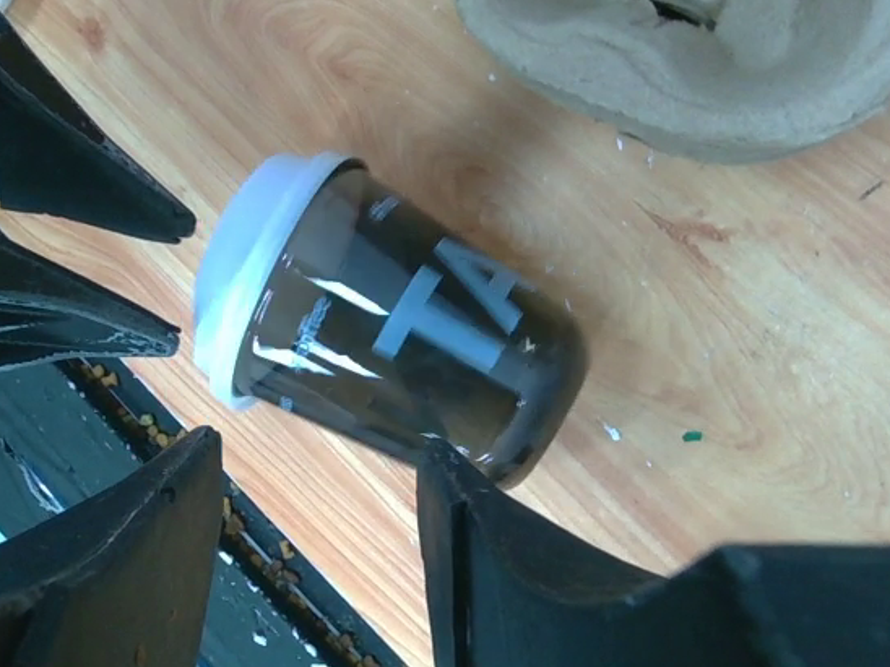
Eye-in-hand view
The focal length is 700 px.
(1) In the approach direction, what's the distance between the fingertips and the white lid near (254, 229)?
Solution: 0.054 meters.
(2) how far left or right do the fingers have to go to be in line with the cup near (369, 327)
Solution: Right 0.012 meters.
(3) How far forward along the gripper's axis does the cup near (369, 327) sit relative to the gripper's fingertips?
Solution: 0.039 meters.
(4) How far do I shift left or right to line up with the white lid near (254, 229)?
Solution: Left 0.017 meters.
